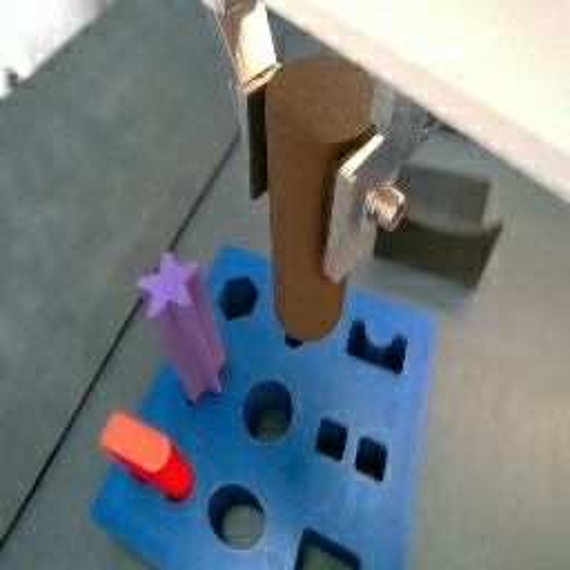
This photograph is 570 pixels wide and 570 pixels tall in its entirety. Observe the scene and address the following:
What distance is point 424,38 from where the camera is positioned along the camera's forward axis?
2.69 inches

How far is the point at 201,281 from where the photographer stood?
25.4cm

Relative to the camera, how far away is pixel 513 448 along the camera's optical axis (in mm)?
313

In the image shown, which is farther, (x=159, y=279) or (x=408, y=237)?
(x=408, y=237)

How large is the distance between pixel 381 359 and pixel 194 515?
192 millimetres

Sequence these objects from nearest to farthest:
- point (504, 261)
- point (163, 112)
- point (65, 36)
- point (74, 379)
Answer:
point (74, 379) → point (504, 261) → point (163, 112) → point (65, 36)

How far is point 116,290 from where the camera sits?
0.407 meters

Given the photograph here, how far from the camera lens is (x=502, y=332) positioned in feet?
1.208

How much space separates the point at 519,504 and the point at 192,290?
0.989 feet

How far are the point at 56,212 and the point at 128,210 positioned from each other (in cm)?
7.7

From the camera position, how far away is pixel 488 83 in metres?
0.063

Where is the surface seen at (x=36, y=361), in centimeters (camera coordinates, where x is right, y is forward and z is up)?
(-24.1, 34.4, -5.6)

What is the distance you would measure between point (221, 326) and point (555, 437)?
0.318 metres

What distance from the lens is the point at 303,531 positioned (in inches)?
9.95

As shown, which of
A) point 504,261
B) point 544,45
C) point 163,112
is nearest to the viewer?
point 544,45

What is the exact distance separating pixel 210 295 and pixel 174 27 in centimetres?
34.0

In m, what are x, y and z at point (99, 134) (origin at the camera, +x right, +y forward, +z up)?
(-0.217, 0.419, 0.139)

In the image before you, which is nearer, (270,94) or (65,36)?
(270,94)

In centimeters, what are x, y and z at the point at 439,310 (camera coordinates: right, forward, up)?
(18.0, 38.8, -1.9)

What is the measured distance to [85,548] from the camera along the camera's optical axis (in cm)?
30.4

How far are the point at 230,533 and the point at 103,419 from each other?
16.4 cm

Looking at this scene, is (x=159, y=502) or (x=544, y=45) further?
(x=159, y=502)

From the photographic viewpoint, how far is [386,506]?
0.835ft
